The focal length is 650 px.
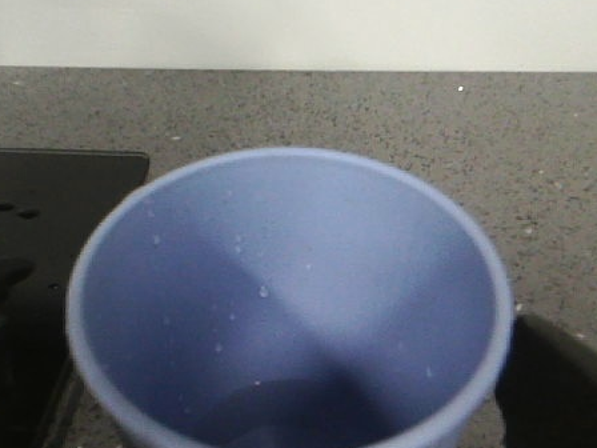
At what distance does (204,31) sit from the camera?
390 mm

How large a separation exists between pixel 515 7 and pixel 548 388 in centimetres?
33.2

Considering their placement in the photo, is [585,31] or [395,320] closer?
[395,320]

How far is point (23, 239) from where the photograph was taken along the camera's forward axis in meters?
0.282

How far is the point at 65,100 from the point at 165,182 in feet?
0.912

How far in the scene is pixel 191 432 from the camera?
0.150 m

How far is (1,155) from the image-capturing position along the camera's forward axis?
1.079ft

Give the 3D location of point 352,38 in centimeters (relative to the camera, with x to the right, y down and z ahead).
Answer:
(3.3, -11.2, 39.1)

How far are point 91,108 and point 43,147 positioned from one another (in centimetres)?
4.1

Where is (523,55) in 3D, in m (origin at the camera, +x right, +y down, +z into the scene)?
(0.135, -0.102, 0.396)

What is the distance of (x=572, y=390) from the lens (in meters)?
0.090

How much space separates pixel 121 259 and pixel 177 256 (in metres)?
0.014

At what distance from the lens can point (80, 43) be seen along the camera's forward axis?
39.7cm

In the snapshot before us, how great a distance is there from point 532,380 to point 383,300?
4.9 centimetres

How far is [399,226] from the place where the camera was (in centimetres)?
13.8

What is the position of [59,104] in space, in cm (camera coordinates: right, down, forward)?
(-13.9, -6.9, 37.2)

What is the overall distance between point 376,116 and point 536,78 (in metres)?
0.107

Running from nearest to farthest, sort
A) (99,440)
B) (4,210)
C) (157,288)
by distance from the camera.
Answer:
(157,288) < (99,440) < (4,210)

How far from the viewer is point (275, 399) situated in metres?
0.168

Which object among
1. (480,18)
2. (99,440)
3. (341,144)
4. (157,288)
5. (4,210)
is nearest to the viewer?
(157,288)

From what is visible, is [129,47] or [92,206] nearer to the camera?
[92,206]

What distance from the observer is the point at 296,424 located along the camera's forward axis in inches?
6.71
